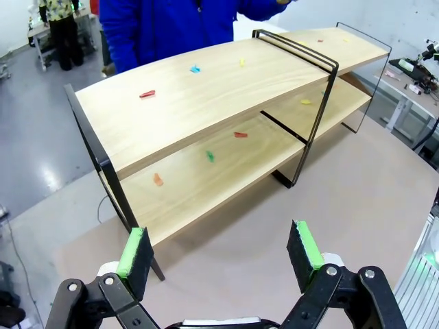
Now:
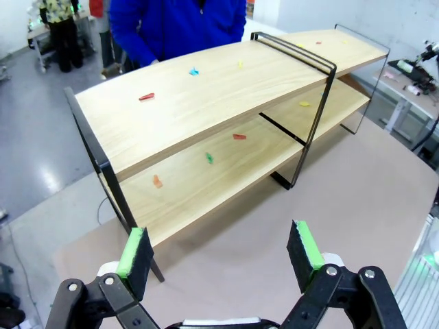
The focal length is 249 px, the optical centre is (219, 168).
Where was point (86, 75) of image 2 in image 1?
[86, 73]
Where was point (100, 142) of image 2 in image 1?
[100, 140]
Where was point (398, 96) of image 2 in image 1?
[399, 95]
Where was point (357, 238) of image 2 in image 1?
[358, 238]
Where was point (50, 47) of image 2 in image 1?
[50, 45]
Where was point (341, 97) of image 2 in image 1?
[342, 96]
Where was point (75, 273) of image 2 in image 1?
[75, 272]
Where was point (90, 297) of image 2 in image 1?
on the gripper
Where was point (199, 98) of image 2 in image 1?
[201, 96]
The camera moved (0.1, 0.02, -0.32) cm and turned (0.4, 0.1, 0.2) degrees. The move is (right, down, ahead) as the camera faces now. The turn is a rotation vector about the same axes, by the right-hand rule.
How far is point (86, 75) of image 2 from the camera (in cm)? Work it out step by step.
Same point in image 1: (86, 73)
Lens distortion: too large to triangulate
Estimated depth ~ 285.5 cm
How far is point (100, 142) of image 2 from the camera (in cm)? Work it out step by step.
Same point in image 1: (100, 140)
Lens distortion: too large to triangulate
Estimated depth ~ 26.1 cm
